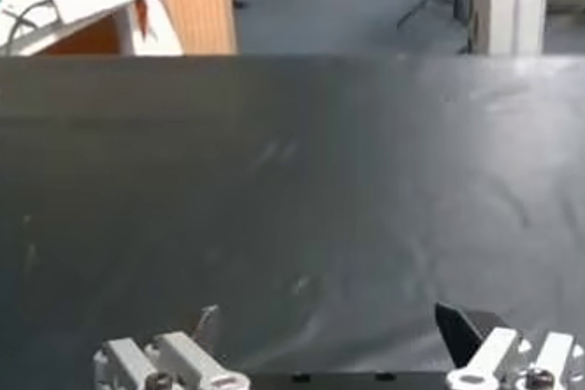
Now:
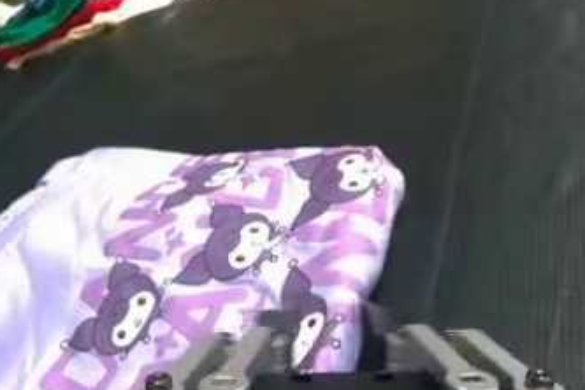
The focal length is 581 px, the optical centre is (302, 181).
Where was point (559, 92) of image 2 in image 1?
[242, 195]
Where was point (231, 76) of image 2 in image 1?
[9, 132]
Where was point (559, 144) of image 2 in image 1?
[225, 230]
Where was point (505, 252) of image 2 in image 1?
[157, 296]
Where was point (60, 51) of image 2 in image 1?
out of view
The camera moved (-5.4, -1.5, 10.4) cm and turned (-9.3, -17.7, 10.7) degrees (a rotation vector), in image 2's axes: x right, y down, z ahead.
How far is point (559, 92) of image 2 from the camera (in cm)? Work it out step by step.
Match in image 1: (242, 195)
Lens distortion: small
With the camera's turn undone = (242, 195) rotated by (9.3, 17.7, -10.7) degrees = (418, 93)
Shift in x = 418 − 559 = -141 px
Pixels from centre = 418 − 302 = 116 px
Depth = (focal length × move right − pixels from centre × move ahead) ÷ shift = (581 × (-5.4) − 116 × 10.4) ÷ (-141) = (-3137.4 − 1206.4) ÷ (-141) = -4343.8 ÷ (-141) = 30.8 cm
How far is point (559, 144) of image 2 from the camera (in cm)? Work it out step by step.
Match in image 1: (225, 230)
Lens distortion: small
With the camera's turn undone = (225, 230) rotated by (9.3, 17.7, -10.7) degrees = (407, 132)
Shift in x = 407 − 559 = -152 px
Pixels from centre = 407 − 302 = 105 px
Depth = (focal length × move right − pixels from centre × move ahead) ÷ shift = (581 × (-5.4) − 105 × 10.4) ÷ (-152) = (-3137.4 − 1092) ÷ (-152) = -4229.4 ÷ (-152) = 27.8 cm
